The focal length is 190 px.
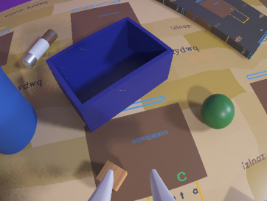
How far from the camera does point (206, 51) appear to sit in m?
0.275

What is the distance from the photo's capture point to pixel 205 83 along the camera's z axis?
0.802 feet

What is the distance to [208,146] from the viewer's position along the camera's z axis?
0.200 metres

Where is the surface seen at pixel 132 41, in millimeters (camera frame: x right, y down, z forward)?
(-1, -80, 254)

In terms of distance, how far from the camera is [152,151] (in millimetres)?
199

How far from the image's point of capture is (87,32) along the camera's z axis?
29.6 centimetres

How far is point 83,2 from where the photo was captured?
0.348m

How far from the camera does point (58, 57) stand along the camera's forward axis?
0.658 feet

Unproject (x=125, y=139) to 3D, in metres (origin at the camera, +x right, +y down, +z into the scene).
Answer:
(-0.009, 0.042, 0.206)

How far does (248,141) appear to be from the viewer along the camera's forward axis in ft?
0.662

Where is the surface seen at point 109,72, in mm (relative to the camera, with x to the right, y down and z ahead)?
(-31, -36, 248)

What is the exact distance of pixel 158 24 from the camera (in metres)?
0.306
